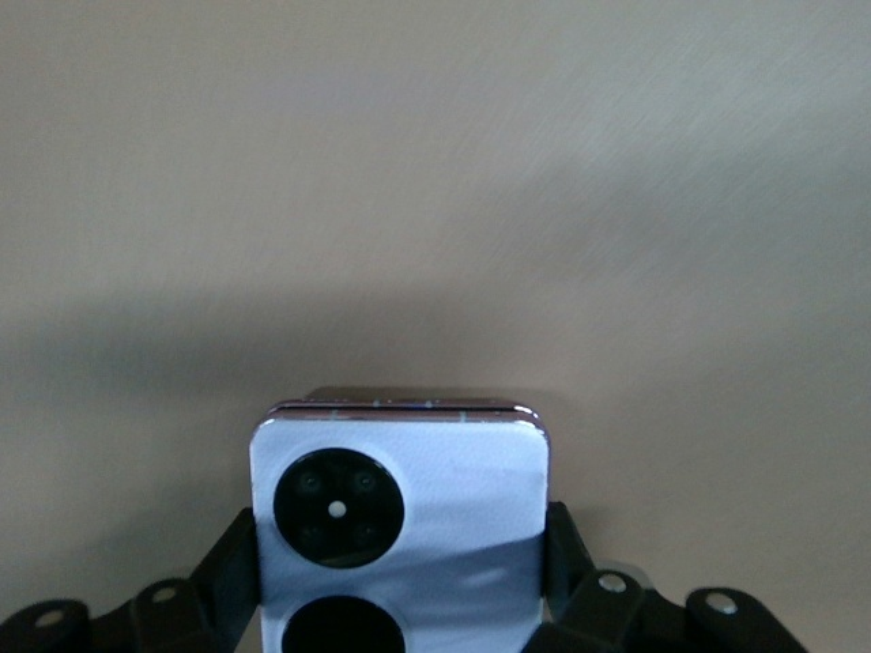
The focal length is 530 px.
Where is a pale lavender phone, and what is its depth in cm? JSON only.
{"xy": [402, 505], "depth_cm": 12.8}
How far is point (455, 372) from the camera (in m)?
0.15
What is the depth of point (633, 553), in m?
0.15
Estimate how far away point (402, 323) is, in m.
0.14
